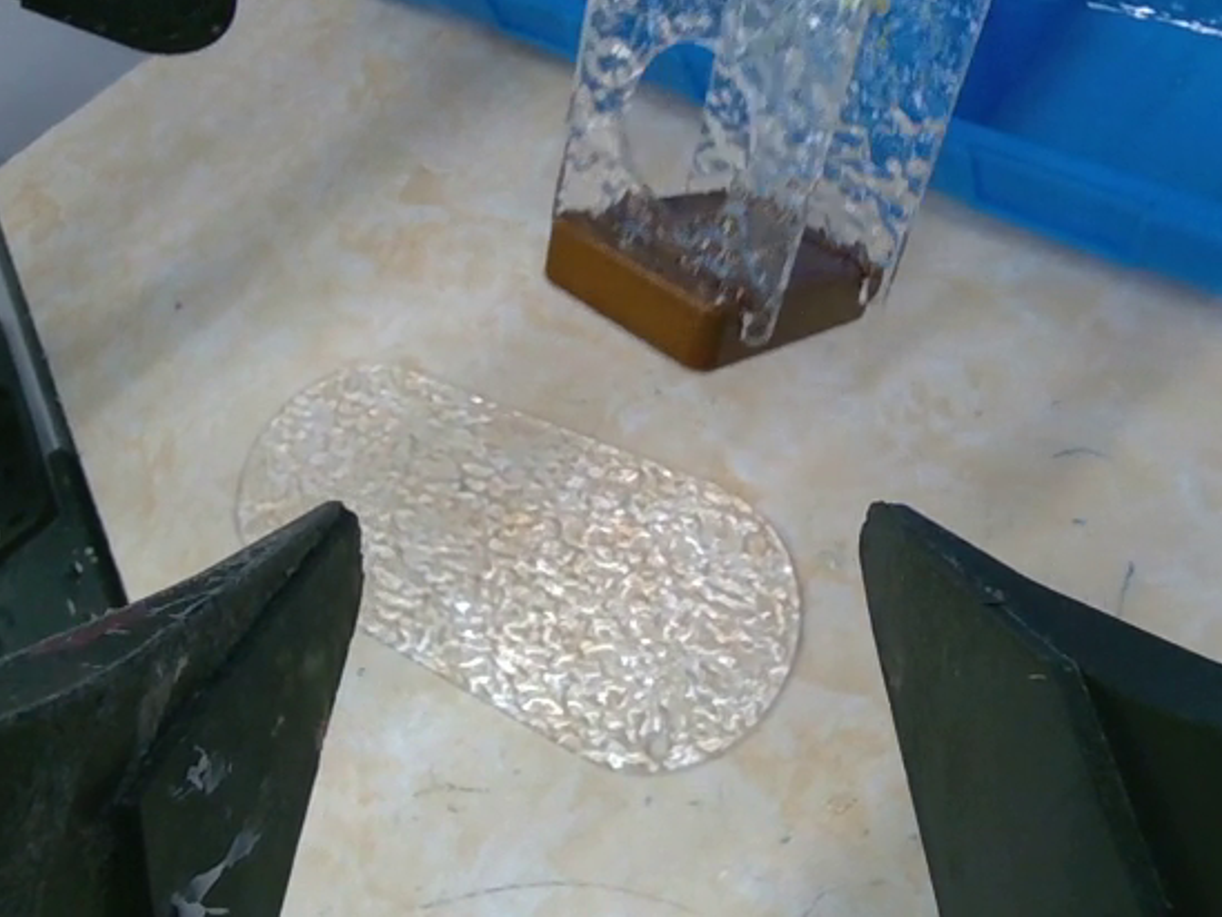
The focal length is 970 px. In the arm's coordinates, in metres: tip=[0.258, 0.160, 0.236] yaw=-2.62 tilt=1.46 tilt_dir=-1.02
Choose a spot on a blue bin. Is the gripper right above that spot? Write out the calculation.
Blue bin: at (1149, 132)
Spot straight below the gripper: (807, 796)
Gap right in the image ≈ 0.178 m
Gap up in the image ≈ 0.258 m
Image right, in the arm's axes = (cos(yaw), sin(yaw)) = (cos(-2.62), sin(-2.62)) = (-0.867, -0.498)
Image up, in the arm's axes = (-sin(yaw), cos(yaw)) = (0.498, -0.867)
Move = gap right · image right + gap up · image up = 0.178 · (-0.867, -0.498) + 0.258 · (0.498, -0.867) = (-0.026, -0.312) m
New position = tip + move = (0.258, 0.160) + (-0.026, -0.312) = (0.232, -0.152) m
Distance to move = √((-0.026)² + (-0.312)²) = 0.313 m
Lined up (within 0.02 m)? 0.313 ≥ 0.02, so no
